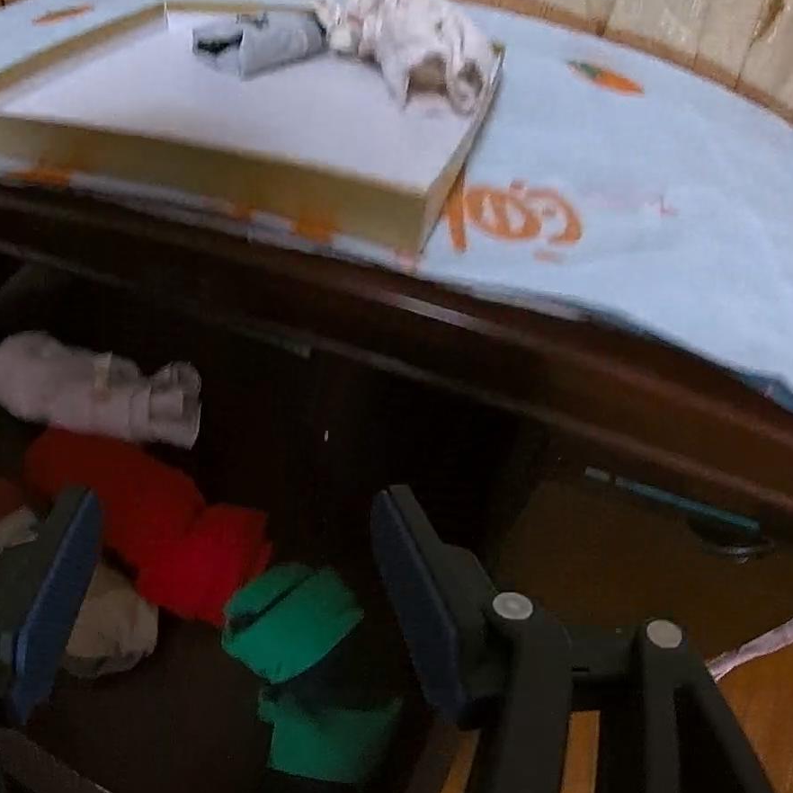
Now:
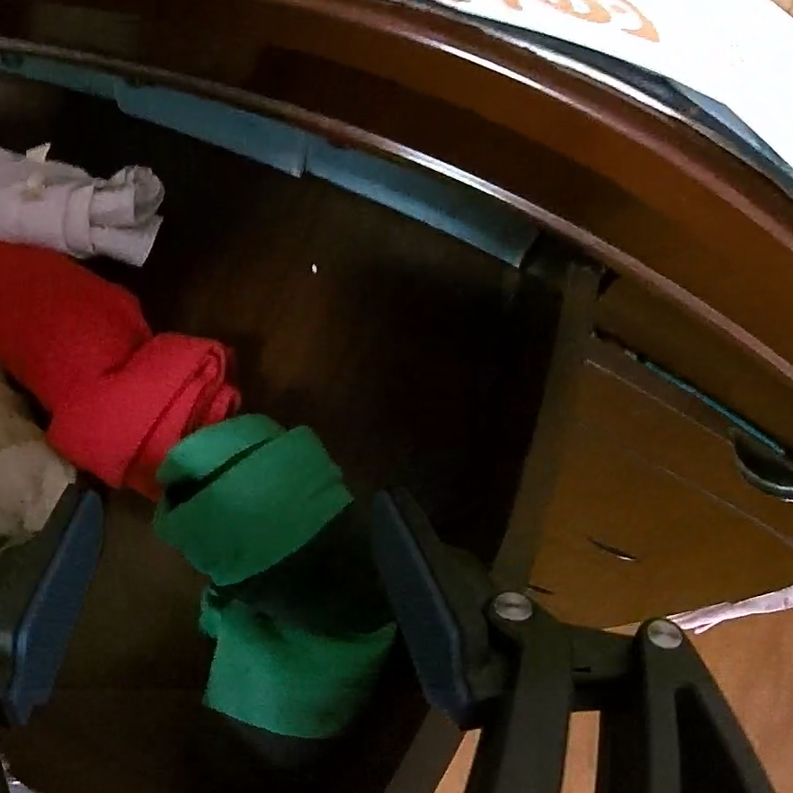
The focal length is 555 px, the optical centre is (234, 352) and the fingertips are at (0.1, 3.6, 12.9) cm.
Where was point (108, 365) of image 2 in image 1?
[176, 530]
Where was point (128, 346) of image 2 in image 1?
[190, 515]
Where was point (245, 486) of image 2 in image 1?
[287, 612]
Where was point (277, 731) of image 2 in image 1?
[321, 778]
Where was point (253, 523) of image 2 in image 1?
[295, 637]
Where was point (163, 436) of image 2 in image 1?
[225, 582]
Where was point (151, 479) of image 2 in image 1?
[219, 614]
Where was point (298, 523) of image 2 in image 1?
[327, 634]
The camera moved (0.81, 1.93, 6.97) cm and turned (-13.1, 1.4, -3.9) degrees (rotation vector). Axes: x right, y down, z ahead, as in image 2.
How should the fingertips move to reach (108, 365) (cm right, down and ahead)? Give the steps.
Match in image 1: (176, 530)
Lens distortion: small
With the camera's turn undone = (176, 530) rotated by (13.1, -1.4, 3.9) degrees = (158, 393)
Shift in x = 158 - 108 = 50 px
Pixels from centre = 158 - 234 = -76 px
Depth = (focal length * move right - pixels from centre * move ahead) / shift = (555 * 0.81 - (-76) * 6.97) / 50 = (449.55 - (-529.72)) / 50 = 979.27 / 50 = 19.6 cm
Right of the camera = (x - centre x) * depth / focal length = (108 - 234) * 19.6 / 555 = -4.4 cm
Down from the camera = (y - centre y) * depth / focal length = (365 - 352) * 19.6 / 555 = 0.5 cm
From the fingertips = (right, down, depth) - fingertips = (-4.4, 0.5, 19.6) - (0.1, 3.6, 12.9) = (-4.5, -3.1, 6.7) cm
Between the fingers? no
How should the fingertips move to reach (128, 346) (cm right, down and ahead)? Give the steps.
Match in image 1: (190, 515)
Lens distortion: small
With the camera's turn undone = (190, 515) rotated by (13.1, -1.4, 3.9) degrees = (172, 380)
Shift in x = 172 - 128 = 44 px
Pixels from centre = 172 - 234 = -62 px
Depth = (focal length * move right - pixels from centre * move ahead) / shift = (555 * 0.81 - (-62) * 6.97) / 44 = (449.55 - (-432.14)) / 44 = 881.69 / 44 = 20.0 cm
Right of the camera = (x - centre x) * depth / focal length = (128 - 234) * 20.0 / 555 = -3.8 cm
Down from the camera = (y - centre y) * depth / focal length = (346 - 352) * 20.0 / 555 = -0.2 cm
From the fingertips = (right, down, depth) - fingertips = (-3.8, -0.2, 20.0) - (0.1, 3.6, 12.9) = (-3.9, -3.8, 7.1) cm
Between the fingers? no
